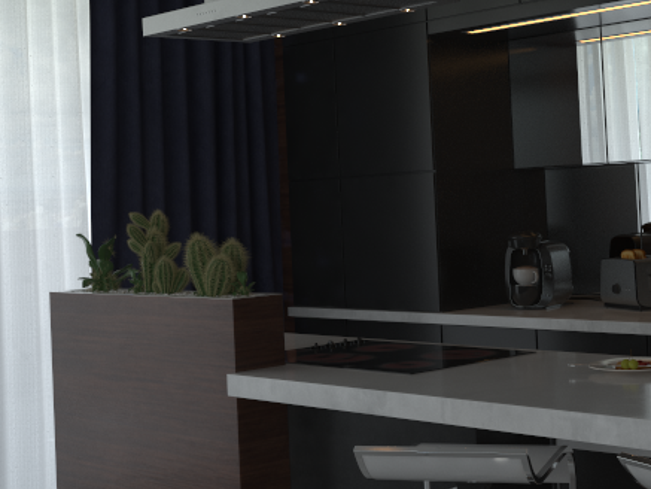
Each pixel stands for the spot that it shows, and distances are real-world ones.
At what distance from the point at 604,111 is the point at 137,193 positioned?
1926 mm

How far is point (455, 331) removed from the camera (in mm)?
5175

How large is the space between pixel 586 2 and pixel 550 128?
863mm

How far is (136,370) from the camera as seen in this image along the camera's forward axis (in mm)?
4099

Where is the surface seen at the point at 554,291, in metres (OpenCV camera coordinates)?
(0.90, 0.18, 5.12)

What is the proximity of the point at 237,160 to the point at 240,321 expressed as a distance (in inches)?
86.7

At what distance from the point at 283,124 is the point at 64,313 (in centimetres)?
183

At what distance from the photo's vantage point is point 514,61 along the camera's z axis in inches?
216

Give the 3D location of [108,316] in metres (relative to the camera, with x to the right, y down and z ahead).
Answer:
(-0.68, 0.22, 4.21)

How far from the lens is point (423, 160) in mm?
5251

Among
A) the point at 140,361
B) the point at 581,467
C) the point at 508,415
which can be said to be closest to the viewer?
the point at 508,415

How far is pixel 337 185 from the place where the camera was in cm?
567

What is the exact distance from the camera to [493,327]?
502 centimetres

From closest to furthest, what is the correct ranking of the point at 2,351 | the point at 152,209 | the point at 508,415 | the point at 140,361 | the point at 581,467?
the point at 508,415 < the point at 140,361 < the point at 581,467 < the point at 2,351 < the point at 152,209

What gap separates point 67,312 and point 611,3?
2.13m

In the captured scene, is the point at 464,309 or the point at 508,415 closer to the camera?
the point at 508,415

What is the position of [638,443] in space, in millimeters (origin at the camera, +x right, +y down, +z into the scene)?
(625, 396, 2625)

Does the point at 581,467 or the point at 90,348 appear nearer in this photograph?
the point at 90,348

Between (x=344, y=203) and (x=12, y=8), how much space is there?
1572 millimetres

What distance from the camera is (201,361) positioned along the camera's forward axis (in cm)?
383

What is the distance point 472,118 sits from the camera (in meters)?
5.36

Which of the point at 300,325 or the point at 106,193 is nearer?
the point at 106,193

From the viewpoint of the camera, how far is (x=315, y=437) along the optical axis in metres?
3.73
